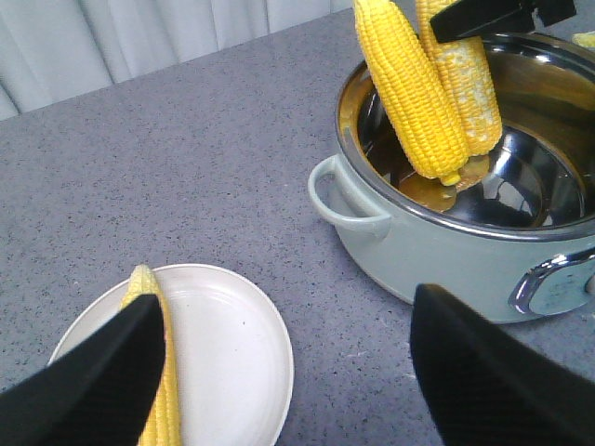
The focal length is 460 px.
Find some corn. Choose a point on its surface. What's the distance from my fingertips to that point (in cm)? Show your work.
Where the fingertips would meet: at (288, 317), depth: about 12.0 cm
Corn: at (459, 60), depth: about 38.3 cm
Forward = object depth - fingertip depth = 38.3 - 12.0 = 26.3 cm
Right of the fingertips: about 14.2 cm
Down from the fingertips: about -14.8 cm
Straight-line distance = sqrt(forward^2 + right^2 + down^2) = sqrt(26.3^2 + 14.2^2 + (-14.8)^2) = 33.4 cm
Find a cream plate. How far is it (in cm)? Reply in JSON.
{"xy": [230, 332], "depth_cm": 39.2}
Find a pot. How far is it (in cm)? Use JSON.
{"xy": [509, 246], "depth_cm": 28.9}
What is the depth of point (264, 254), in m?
0.453
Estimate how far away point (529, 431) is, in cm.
6.8
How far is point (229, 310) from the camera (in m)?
0.403
